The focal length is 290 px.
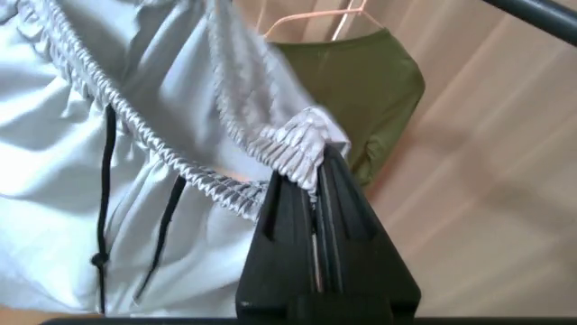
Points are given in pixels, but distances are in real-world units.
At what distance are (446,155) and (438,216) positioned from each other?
16.2 cm

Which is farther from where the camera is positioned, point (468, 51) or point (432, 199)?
point (432, 199)

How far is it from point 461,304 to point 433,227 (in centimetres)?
25.6

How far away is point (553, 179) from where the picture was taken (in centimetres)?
50.2

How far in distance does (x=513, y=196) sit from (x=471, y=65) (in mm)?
267

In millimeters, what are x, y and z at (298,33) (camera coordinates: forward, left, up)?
(685, -31, 303)

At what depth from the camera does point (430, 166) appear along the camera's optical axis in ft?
2.026

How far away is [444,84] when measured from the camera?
20.53 inches

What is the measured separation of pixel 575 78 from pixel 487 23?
0.486ft

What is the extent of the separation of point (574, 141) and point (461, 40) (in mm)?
240

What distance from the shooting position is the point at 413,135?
0.605 m

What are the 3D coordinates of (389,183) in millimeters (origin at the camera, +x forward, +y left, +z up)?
(692, -244, -49)

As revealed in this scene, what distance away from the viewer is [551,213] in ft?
1.742

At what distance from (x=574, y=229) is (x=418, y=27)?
46.2 centimetres

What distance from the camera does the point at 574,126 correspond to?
45.0 cm

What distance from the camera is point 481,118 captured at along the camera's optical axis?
0.517m

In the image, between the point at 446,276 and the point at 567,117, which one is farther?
the point at 446,276

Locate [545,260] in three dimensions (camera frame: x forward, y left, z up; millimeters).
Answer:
(582, -525, -196)

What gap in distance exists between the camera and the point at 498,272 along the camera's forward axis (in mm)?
655

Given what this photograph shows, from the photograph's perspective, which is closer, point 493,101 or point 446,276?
point 493,101

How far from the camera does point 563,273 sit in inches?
22.63
